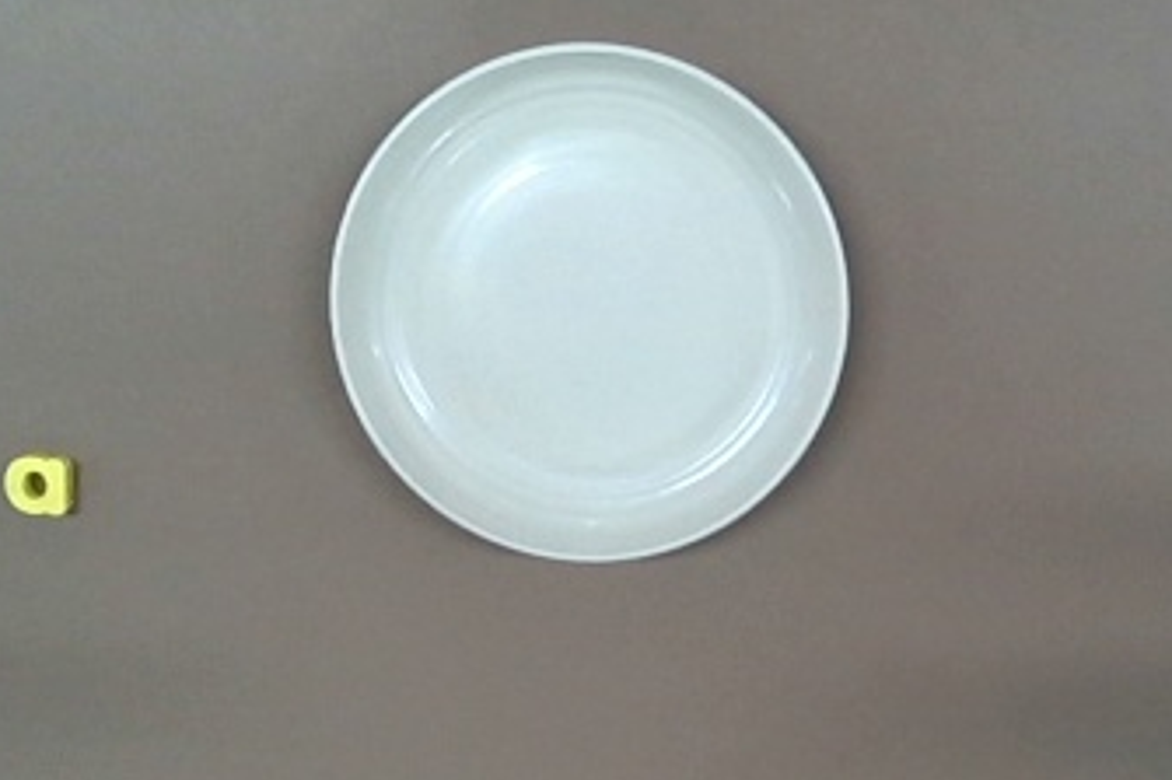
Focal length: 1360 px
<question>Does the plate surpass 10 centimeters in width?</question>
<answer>yep</answer>
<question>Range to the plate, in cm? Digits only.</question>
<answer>53.5</answer>
